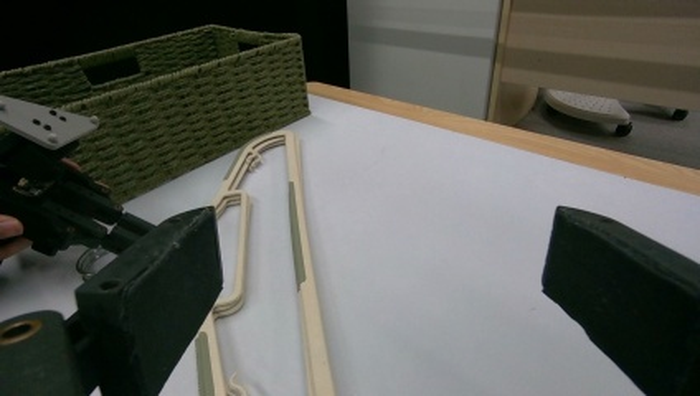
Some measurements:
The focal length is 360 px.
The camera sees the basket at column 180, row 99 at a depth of 16.7 in.
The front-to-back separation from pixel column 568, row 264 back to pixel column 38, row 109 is 7.6 in.
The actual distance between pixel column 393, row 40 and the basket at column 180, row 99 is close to 54.1 in.
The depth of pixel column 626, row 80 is 45.7 in.
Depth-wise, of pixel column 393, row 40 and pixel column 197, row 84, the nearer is pixel column 197, row 84.
